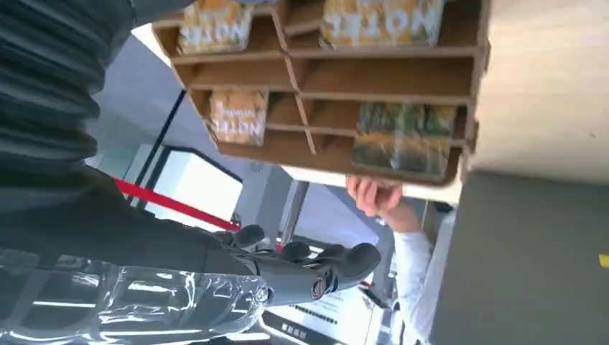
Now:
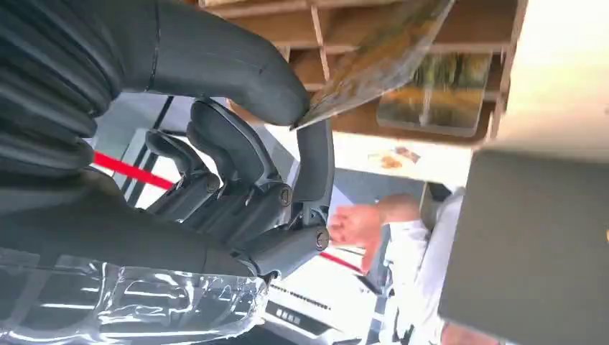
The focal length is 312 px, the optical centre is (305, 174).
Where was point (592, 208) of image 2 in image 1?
[581, 231]
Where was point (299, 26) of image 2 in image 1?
[276, 71]
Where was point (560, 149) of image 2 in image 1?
[548, 170]
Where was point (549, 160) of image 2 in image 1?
[538, 181]
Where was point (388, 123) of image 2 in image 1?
[362, 166]
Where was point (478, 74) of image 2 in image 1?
[445, 122]
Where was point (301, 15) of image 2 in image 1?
[278, 62]
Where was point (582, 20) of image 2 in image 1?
[553, 56]
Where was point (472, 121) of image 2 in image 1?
[441, 166]
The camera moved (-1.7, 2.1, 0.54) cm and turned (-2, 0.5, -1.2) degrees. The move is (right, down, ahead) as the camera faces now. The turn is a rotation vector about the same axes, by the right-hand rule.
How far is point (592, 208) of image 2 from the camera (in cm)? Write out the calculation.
Same point in image 1: (581, 231)
Lens distortion: small
Without the rotation = (581, 231) rotated by (2, -0.5, 1.2) degrees = (573, 225)
Disparity in x = 573 - 592 = -19 px
Pixels from centre = 573 - 305 = 268 px
Depth = (focal length × move right - pixels from centre × move ahead) / disparity = (312 × (-1.7) - 268 × 0.54) / (-19) = (-530.4 - 144.72) / (-19) = -675.12 / (-19) = 35.5 cm
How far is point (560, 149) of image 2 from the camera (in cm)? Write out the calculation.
Same point in image 1: (548, 170)
Lens distortion: small
Without the rotation = (548, 170) rotated by (2, -0.5, 1.2) degrees = (544, 164)
Disparity in x = 544 - 560 = -16 px
Pixels from centre = 544 - 305 = 239 px
Depth = (focal length × move right - pixels from centre × move ahead) / disparity = (312 × (-1.7) - 239 × 0.54) / (-16) = (-530.4 - 129.06) / (-16) = -659.46 / (-16) = 41.2 cm
